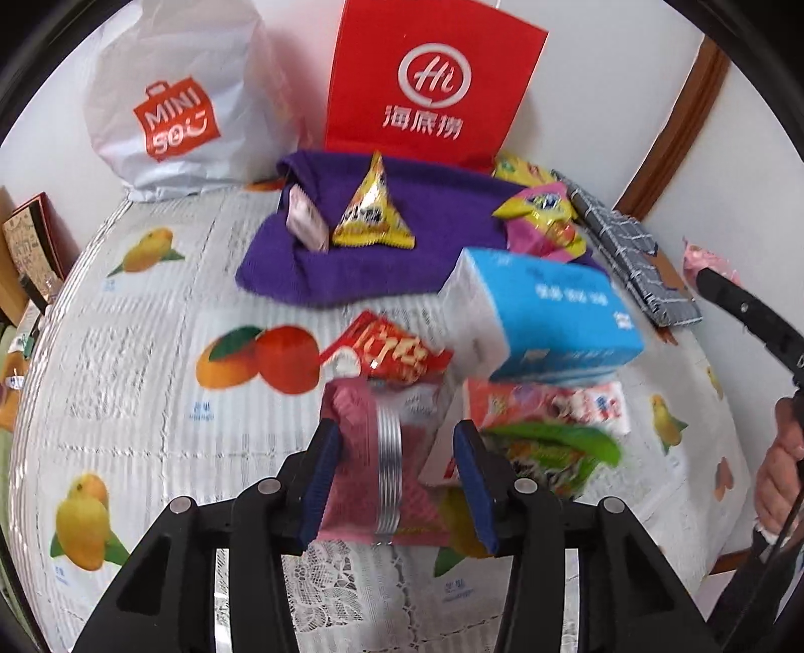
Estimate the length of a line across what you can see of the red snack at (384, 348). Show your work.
Actual size: about 6.9 cm
Edge pixels: (340, 336), (447, 366)
Apparent size = sqrt((447 - 340)^2 + (366 - 336)^2) = 111 px
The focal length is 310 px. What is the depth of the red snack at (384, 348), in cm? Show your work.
Depth = focal length * actual size / apparent size = 310 * 6.9 / 111 = 19.3 cm
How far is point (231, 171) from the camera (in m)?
0.267
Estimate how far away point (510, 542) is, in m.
0.062
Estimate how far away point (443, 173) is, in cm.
34.3
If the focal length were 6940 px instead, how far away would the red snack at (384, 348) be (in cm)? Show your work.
Depth = focal length * actual size / apparent size = 6940 * 6.9 / 111 = 431.4 cm
